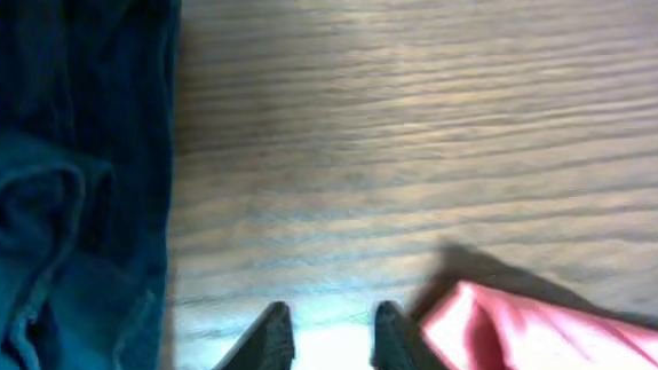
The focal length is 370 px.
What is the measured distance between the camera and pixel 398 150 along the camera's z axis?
0.177m

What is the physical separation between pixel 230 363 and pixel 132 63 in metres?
0.111

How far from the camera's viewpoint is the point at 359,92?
174 millimetres

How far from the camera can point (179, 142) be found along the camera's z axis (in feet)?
0.523

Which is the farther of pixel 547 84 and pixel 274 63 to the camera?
pixel 547 84

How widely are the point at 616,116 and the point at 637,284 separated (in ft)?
0.306

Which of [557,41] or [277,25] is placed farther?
[557,41]

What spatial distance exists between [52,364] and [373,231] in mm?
124

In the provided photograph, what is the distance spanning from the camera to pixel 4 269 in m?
0.086

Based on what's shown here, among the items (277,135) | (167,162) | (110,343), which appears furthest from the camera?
(277,135)

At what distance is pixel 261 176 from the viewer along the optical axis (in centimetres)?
16.5

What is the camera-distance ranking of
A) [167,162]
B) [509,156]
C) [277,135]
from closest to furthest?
[167,162] < [277,135] < [509,156]

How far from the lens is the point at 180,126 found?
0.160 meters

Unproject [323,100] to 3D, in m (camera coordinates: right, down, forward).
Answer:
(-0.003, -0.039, 0.171)

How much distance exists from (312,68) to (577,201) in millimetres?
154

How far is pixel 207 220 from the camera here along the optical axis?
0.161 metres

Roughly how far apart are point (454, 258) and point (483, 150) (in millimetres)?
56

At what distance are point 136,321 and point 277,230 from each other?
0.228 ft

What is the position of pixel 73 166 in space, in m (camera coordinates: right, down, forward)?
(-0.062, -0.004, 0.090)

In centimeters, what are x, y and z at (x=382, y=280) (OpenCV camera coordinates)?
(2.5, 4.5, 17.4)

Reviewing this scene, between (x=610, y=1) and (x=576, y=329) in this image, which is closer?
(x=576, y=329)

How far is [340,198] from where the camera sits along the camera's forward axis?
172 mm

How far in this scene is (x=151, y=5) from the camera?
0.130 m
